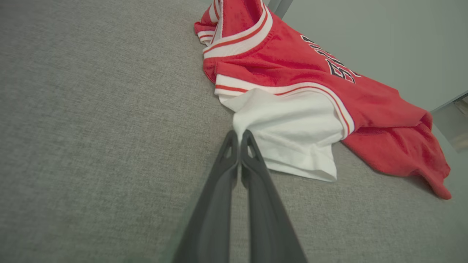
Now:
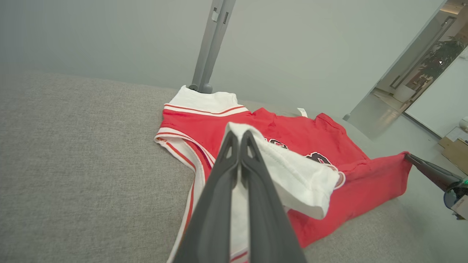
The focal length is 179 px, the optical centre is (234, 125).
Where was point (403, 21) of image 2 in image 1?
out of view
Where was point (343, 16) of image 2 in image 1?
out of view
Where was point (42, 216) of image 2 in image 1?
[97, 67]
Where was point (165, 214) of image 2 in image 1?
[211, 110]
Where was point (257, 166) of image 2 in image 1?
on the gripper
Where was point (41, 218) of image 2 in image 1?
[96, 68]
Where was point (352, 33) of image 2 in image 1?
out of view
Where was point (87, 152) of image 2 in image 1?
[149, 33]
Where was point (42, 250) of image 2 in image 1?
[89, 93]
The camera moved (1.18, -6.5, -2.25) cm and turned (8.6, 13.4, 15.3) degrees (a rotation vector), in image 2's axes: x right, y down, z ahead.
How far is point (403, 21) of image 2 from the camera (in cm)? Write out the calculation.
Match in image 1: out of view, so can't triangulate
Depth ≈ 78.5 cm
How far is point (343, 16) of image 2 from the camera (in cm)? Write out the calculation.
Match in image 1: out of view, so can't triangulate
Depth ≈ 69.5 cm
